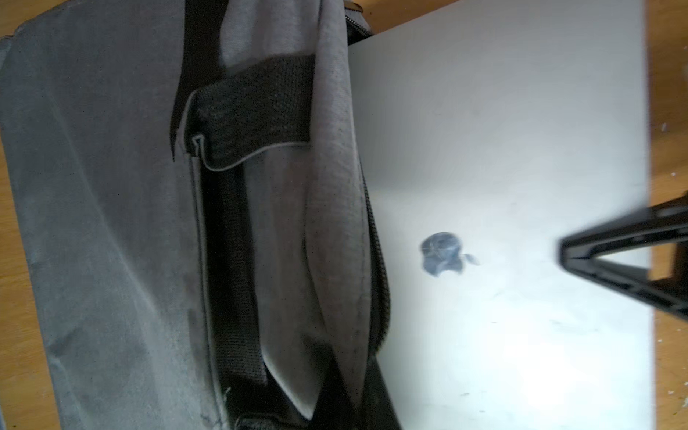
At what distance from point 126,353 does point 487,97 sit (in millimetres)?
309

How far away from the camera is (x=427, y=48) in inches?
5.50

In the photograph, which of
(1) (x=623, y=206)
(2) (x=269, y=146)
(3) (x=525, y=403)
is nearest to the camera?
(2) (x=269, y=146)

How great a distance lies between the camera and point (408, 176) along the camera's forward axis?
0.152 meters

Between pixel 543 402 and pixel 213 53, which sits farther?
pixel 543 402

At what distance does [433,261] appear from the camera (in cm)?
15.2

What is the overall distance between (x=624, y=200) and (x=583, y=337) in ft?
0.228

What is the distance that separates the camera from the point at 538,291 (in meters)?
0.136

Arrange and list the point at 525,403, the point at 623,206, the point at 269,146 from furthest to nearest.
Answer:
the point at 525,403 → the point at 623,206 → the point at 269,146

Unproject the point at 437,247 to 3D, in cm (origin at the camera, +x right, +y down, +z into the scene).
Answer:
(5.7, 1.9, 15.1)

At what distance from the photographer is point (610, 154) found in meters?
0.121

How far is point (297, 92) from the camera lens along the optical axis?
9.5 cm

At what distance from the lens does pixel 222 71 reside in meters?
0.111

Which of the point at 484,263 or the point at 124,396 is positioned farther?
the point at 124,396

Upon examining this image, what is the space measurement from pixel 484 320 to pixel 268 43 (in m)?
0.175

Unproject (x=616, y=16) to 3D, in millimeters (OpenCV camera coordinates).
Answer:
(129, -88, 116)

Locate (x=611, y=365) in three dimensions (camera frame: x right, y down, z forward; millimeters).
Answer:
(140, 73, 129)

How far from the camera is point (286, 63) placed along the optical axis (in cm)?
9.5

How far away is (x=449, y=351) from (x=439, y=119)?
133mm

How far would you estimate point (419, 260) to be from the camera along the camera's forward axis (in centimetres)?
15.5

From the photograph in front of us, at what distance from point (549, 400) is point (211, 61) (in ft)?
0.797

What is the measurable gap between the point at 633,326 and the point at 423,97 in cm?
15.2

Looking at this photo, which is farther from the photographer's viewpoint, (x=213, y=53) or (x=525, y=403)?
(x=525, y=403)
